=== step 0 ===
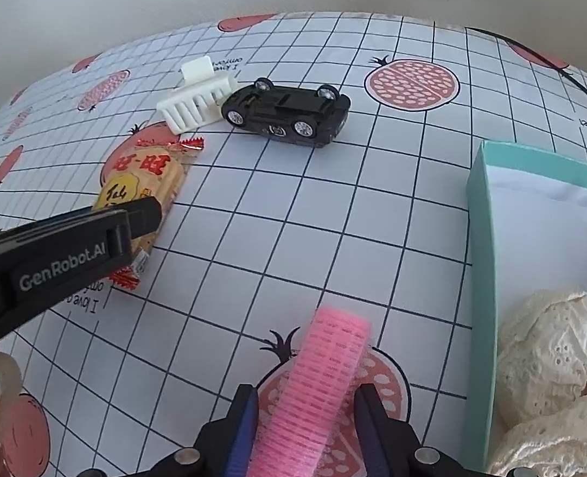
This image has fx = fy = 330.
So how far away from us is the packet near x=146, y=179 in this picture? 171 millimetres or so.
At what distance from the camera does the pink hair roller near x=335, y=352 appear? The depth is 113 millimetres.
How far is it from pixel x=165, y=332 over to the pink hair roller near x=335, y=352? Best guess: 87 millimetres.
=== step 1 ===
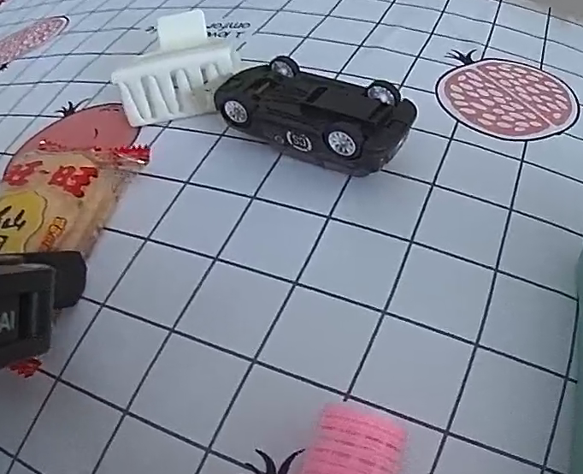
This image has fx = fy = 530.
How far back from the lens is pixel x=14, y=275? Maybe 92 millimetres.
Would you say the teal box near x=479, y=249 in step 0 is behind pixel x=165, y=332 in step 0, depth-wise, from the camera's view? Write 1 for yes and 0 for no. 0
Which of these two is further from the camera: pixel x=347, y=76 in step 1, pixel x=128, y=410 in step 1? Looks like pixel x=347, y=76 in step 1.
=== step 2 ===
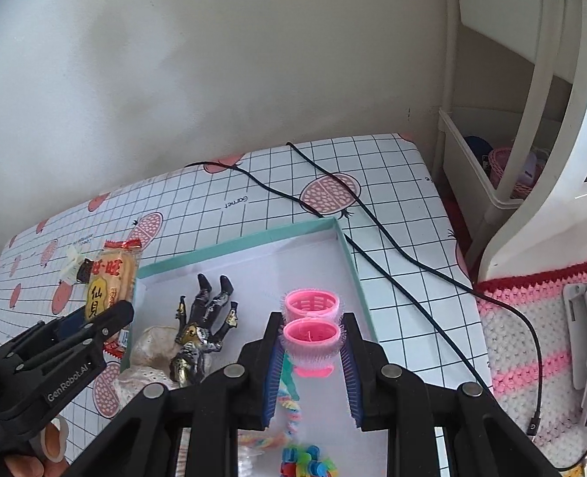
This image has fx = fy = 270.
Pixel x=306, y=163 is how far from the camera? Depth: 344 millimetres.
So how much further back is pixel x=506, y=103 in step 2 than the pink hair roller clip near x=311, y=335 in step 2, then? Pixel x=506, y=103 in step 2 sits 197 millimetres further back.
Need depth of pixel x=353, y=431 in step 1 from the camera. 115 millimetres from the camera.
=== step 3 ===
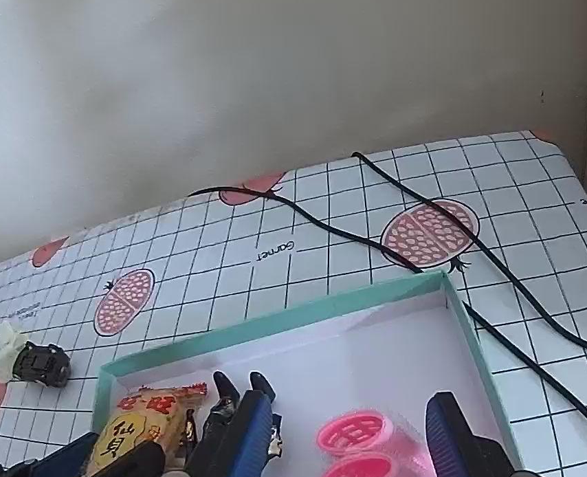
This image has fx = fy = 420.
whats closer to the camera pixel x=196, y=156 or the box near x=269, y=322 The box near x=269, y=322 is in front.
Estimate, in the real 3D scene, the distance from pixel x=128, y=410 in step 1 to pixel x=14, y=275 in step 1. Close to 69 millimetres.
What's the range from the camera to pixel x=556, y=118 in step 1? Looks like 213 millimetres.
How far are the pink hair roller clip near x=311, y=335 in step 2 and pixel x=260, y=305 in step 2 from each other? They're about 139 millimetres apart.
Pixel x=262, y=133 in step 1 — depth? The camera is 195 millimetres from pixel x=262, y=133 in step 1.
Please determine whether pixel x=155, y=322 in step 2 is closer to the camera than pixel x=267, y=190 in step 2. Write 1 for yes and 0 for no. 1
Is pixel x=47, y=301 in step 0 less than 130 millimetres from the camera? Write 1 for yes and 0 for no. 1
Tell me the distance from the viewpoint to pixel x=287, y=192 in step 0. It's about 176 millimetres away.
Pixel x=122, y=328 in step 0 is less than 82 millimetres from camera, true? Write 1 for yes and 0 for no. 0
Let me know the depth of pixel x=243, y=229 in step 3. I'd estimate 356 millimetres.
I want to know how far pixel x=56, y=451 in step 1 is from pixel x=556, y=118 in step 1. It's about 236 millimetres.
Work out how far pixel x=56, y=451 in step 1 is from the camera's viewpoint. 138 millimetres.
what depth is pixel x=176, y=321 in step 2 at Estimated at 246 millimetres.
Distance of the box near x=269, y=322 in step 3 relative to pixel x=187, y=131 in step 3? They're about 297 millimetres apart.
